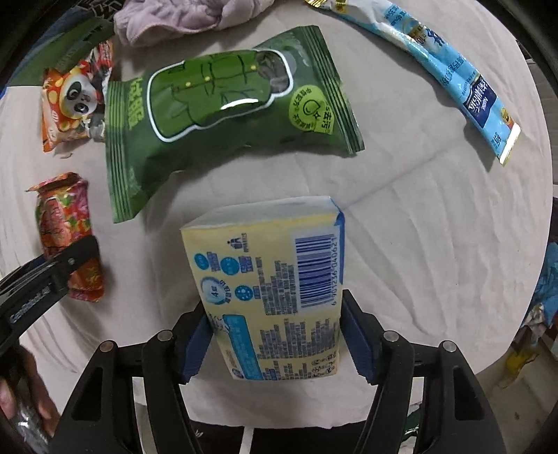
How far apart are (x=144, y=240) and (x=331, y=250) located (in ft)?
0.286

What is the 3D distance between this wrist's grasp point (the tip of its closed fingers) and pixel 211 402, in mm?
113

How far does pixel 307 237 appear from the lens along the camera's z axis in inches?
2.95

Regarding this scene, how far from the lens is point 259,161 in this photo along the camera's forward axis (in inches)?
3.70

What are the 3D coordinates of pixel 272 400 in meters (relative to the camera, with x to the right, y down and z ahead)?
(-0.004, 0.119, 0.122)

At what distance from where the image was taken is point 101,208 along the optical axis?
0.089 m

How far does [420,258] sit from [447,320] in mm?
57

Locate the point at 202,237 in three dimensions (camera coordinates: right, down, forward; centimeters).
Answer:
(-2.8, 0.0, 7.5)

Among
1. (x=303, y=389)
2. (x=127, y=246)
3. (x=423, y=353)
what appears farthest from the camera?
(x=303, y=389)

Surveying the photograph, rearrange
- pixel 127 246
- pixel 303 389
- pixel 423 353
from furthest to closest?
pixel 303 389
pixel 127 246
pixel 423 353

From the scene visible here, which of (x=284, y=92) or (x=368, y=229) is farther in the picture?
(x=368, y=229)

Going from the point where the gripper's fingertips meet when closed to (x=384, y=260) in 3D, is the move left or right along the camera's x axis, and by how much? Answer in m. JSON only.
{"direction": "right", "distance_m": 0.052}

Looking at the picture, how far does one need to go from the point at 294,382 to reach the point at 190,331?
8.1 centimetres

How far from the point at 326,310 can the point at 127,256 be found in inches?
4.07

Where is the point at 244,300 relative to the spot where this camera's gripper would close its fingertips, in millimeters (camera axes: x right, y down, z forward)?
(-15, -11, -46)

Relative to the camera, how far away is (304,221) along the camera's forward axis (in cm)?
7.3

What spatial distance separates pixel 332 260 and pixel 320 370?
65 millimetres

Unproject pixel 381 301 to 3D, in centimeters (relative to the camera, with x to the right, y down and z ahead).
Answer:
(5.4, 3.4, 10.0)

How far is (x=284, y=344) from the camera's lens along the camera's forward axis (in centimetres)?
9.1

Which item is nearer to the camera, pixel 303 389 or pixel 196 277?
pixel 196 277

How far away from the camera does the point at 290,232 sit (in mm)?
75

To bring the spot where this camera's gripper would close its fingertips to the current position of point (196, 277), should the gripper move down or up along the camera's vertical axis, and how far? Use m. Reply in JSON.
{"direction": "up", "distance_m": 0.020}

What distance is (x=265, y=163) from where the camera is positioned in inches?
3.71

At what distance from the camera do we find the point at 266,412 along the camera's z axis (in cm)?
13.0

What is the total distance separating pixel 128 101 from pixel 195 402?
21.5 centimetres

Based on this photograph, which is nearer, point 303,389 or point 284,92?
point 284,92

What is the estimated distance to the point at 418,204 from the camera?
0.095 m
